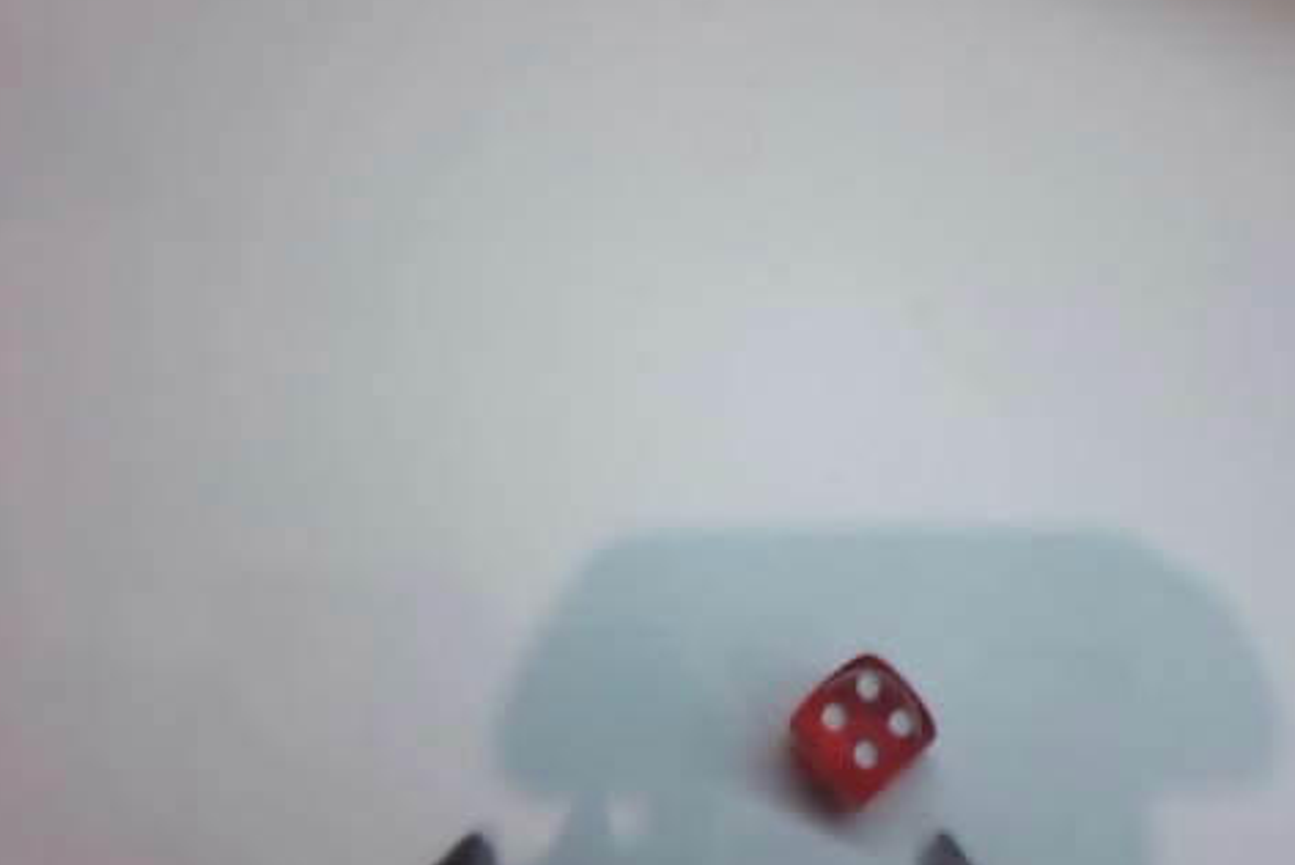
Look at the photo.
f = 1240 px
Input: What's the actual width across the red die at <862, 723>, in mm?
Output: 14
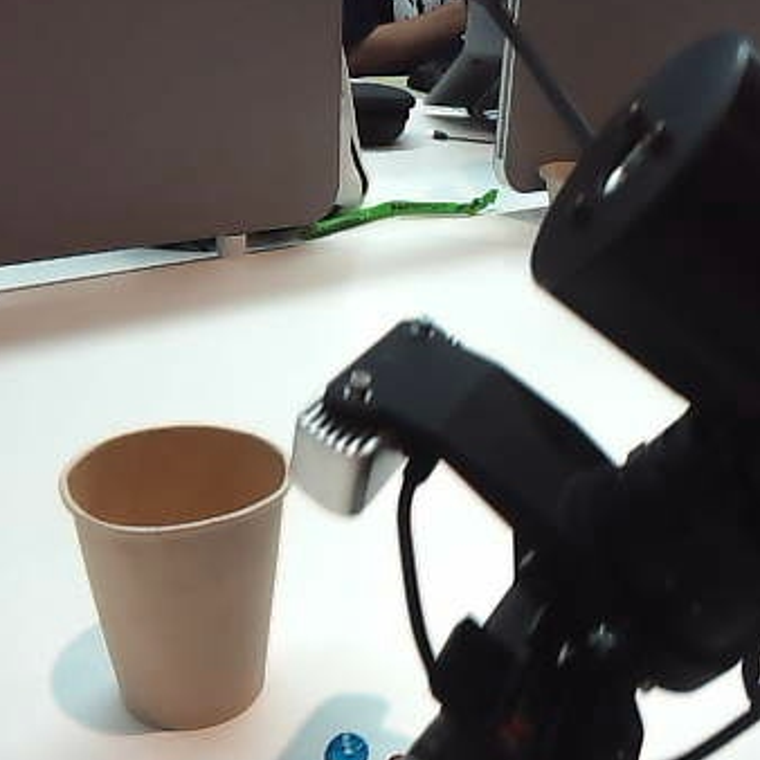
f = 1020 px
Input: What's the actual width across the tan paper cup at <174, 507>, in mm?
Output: 62
